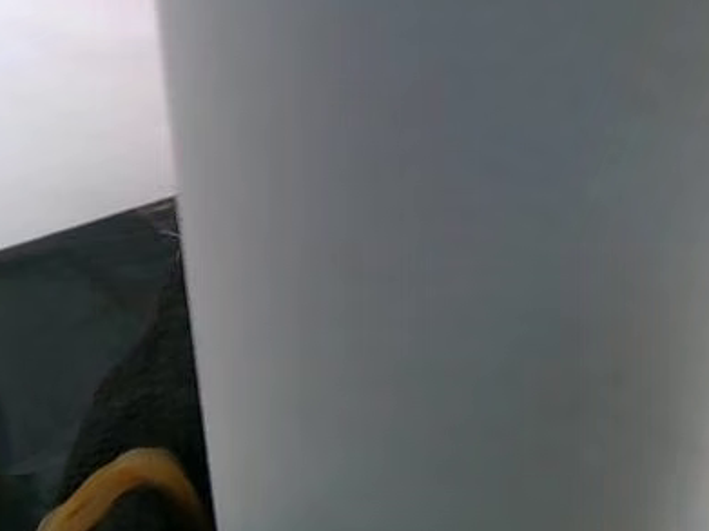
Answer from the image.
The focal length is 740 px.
Does the surface at (528,526) fall at a range of less than 110 mm from the camera?
A) No
B) Yes
=> B
Quick check: how far is the surface at (635,290) from the surface at (528,526)?
A) 11 mm
B) 24 mm
=> B
Range to the surface at (238,399)?
A) 124 mm
B) 66 mm
=> B
Find the depth of the surface at (234,183).
A) 93 mm
B) 55 mm
=> B
Compute the norm of the vector from the surface at (234,183) to the surface at (200,24). (Unit: mm) Roughly is fine.
=> 12 mm
depth from camera for the surface at (550,214)
A) 76 mm
B) 50 mm
=> B
What depth would a depth sensor at the camera report for the surface at (572,446)?
A) 455 mm
B) 119 mm
C) 233 mm
D) 61 mm
=> D
camera to the surface at (200,24) distance pls
A) 29 mm
B) 89 mm
C) 51 mm
=> C
